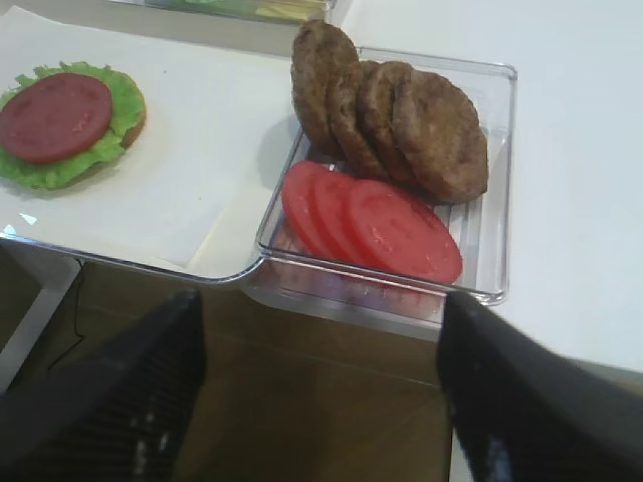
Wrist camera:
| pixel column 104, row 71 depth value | 38 centimetres |
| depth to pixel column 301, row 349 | 111 centimetres |
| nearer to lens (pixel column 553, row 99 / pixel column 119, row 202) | pixel column 119, row 202 |
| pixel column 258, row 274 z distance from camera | 28 centimetres |
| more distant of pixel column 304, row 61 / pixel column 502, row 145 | pixel column 502, row 145 |
